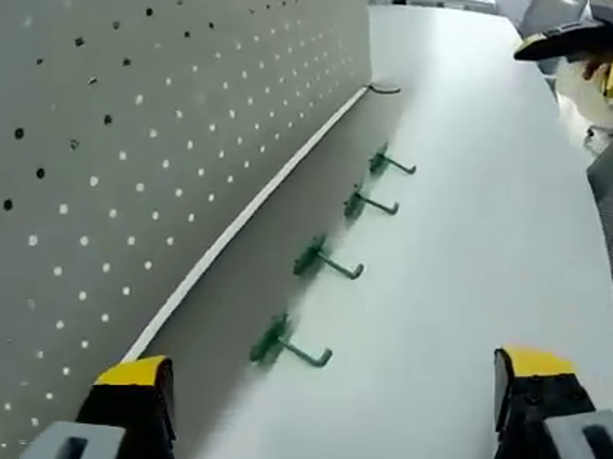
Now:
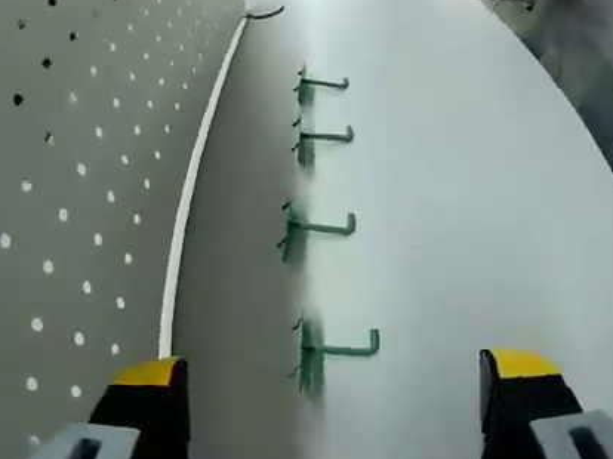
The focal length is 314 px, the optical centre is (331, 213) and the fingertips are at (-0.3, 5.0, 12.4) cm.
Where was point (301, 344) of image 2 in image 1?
[270, 331]
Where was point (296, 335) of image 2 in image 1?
[270, 322]
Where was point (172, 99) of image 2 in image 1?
[260, 141]
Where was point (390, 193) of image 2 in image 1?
[402, 262]
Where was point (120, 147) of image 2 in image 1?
[200, 162]
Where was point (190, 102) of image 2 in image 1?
[274, 149]
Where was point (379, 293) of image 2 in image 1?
[355, 328]
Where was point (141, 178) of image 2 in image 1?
[208, 192]
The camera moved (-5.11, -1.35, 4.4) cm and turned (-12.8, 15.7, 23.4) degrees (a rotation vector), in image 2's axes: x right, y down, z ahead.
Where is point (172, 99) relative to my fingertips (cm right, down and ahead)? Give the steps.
In image 1: (260, 141)
Lens distortion: too large to triangulate
Depth by eye ≈ 20.8 cm
Right of the camera ≈ -12.2 cm
Down from the camera ≈ -8.8 cm
From the fingertips = (right, down, depth) − fingertips = (-12.2, -8.8, 20.8) − (-0.3, 5.0, 12.4) = (-11.9, -13.8, 8.4) cm
Would closing now pinch that exact spot? no
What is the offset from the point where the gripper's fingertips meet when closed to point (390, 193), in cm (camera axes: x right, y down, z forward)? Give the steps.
In image 1: (402, 262)
Lens distortion: small
With the camera's turn undone = (402, 262) rotated by (12.8, -15.7, -23.4) degrees = (316, 178)
Disparity in x = 316 − 390 = -74 px
Pixels from centre = 316 − 331 = -15 px
Depth = (focal length × move right − pixels from centre × move ahead) ÷ disparity = (314 × (-5.11) − (-15) × 4.4) ÷ (-74) = (-1604.54 − (-66)) ÷ (-74) = -1538.54 ÷ (-74) = 20.8 cm
Right of the camera = (x − centre x) × depth ÷ focal length = (390 − 331) × 20.8 ÷ 314 = 3.9 cm
Down from the camera = (y − centre y) × depth ÷ focal length = (193 − 213) × 20.8 ÷ 314 = -1.3 cm
From the fingertips = (right, down, depth) − fingertips = (3.9, -1.3, 20.8) − (-0.3, 5.0, 12.4) = (4.2, -6.3, 8.4) cm
Would closing now pinch that exact spot? no
